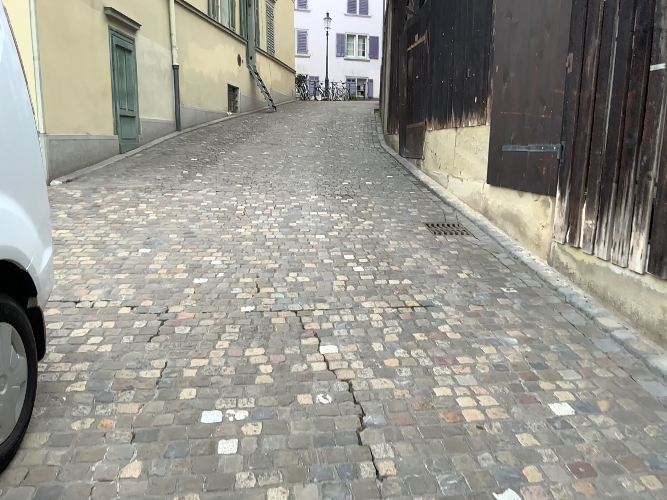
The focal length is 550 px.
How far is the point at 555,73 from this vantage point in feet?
13.9

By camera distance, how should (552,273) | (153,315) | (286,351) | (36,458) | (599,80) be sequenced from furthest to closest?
(552,273) → (599,80) → (153,315) → (286,351) → (36,458)

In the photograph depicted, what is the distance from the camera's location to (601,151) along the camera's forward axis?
359 cm

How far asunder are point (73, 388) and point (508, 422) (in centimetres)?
198

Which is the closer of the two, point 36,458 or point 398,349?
point 36,458

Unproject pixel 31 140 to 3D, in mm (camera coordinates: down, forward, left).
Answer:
(-482, 2434, 1304)

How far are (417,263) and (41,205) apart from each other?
2.86 m

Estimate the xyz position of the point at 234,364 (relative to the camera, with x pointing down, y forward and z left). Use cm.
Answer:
(59, 284, 48)

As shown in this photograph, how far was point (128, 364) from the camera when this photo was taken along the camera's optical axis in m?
2.79

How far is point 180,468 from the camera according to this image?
2074 mm

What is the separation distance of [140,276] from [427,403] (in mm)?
2431

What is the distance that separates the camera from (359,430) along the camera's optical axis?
2336 mm

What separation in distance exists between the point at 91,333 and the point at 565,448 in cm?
247

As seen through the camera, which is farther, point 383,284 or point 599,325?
point 383,284

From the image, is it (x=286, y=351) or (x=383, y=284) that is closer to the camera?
(x=286, y=351)

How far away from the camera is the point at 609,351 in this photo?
306 cm

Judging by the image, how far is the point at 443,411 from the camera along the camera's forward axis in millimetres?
2477

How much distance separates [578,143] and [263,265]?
2477 millimetres

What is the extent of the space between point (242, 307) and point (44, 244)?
1.37m

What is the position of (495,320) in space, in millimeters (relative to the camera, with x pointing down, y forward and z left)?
(435, 3441, -1038)

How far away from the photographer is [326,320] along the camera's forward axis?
341 centimetres

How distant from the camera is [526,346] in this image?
3.11 m

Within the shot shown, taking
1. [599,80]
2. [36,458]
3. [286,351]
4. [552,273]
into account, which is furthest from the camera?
[552,273]
